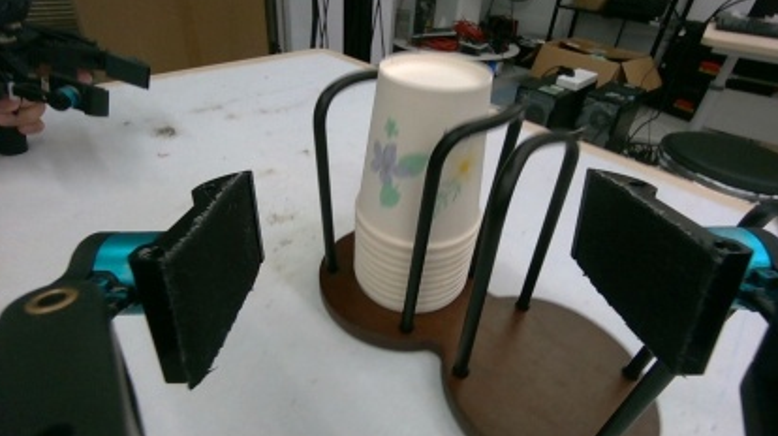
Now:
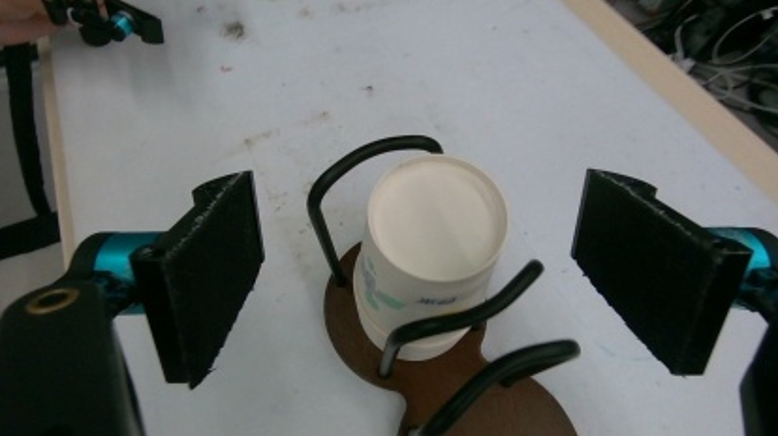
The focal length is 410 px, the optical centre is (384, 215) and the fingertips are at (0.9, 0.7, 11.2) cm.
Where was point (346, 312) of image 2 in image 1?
[348, 290]
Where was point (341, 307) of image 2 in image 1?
[341, 287]
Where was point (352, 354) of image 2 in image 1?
[367, 318]
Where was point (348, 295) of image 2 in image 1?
[346, 279]
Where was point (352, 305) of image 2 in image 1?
[354, 284]
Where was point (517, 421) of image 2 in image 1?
[549, 332]
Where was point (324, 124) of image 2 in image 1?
[272, 177]
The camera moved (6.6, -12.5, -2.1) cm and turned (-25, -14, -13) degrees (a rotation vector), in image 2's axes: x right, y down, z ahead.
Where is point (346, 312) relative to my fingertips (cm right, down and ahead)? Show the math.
In image 1: (348, 290)
Lens distortion: small
With the camera's turn undone = (348, 290) rotated by (25, 14, 13) degrees = (454, 110)
Disparity in y = 110 - 312 = -202 px
Pixels from centre = 110 - 215 = -105 px
Depth = (focal length * move down - pixels from centre * move ahead) / disparity = (410 * (-12.5) - (-105) * (-2.1)) / (-202) = (-5125 - 220.5) / (-202) = -5345.5 / (-202) = 26.5 cm
Right of the camera = (x - centre x) * depth / focal length = (346 - 384) * 26.5 / 410 = -2.5 cm
Down from the camera = (y - centre y) * depth / focal length = (312 - 215) * 26.5 / 410 = 6.3 cm
Offset = (right, down, depth) - fingertips = (-2.5, 6.3, 26.5) - (0.9, 0.7, 11.2) = (-3.4, 5.6, 15.3) cm
Between the fingers? no
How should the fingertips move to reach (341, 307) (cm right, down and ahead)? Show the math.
In image 1: (341, 287)
Lens distortion: small
With the camera's turn undone = (341, 287) rotated by (25, 14, 13) degrees = (448, 105)
Disparity in y = 105 - 307 = -202 px
Pixels from centre = 105 - 215 = -110 px
Depth = (focal length * move down - pixels from centre * move ahead) / disparity = (410 * (-12.5) - (-110) * (-2.1)) / (-202) = (-5125 - 231) / (-202) = -5356 / (-202) = 26.5 cm
Right of the camera = (x - centre x) * depth / focal length = (341 - 384) * 26.5 / 410 = -2.8 cm
Down from the camera = (y - centre y) * depth / focal length = (307 - 215) * 26.5 / 410 = 5.9 cm
Offset = (right, down, depth) - fingertips = (-2.8, 5.9, 26.5) - (0.9, 0.7, 11.2) = (-3.7, 5.2, 15.3) cm
Between the fingers? no
